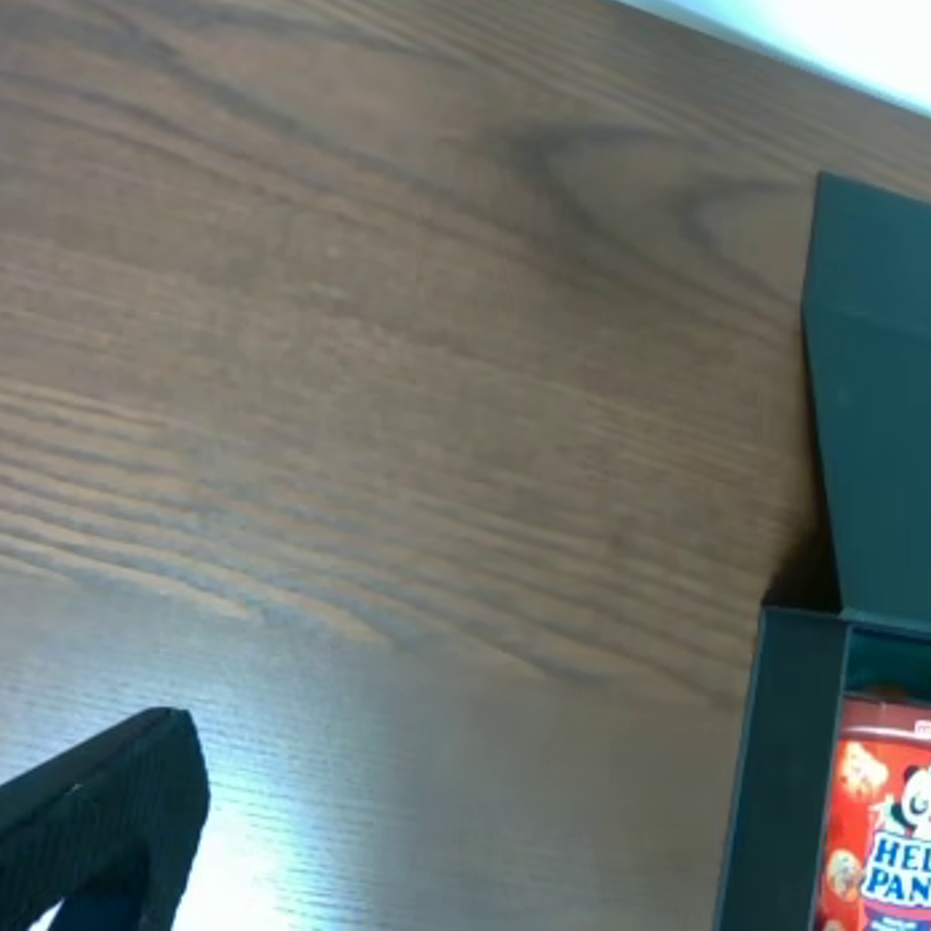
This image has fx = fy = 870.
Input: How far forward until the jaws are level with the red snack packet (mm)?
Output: 190
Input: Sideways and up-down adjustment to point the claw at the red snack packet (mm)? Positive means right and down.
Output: 132, 210
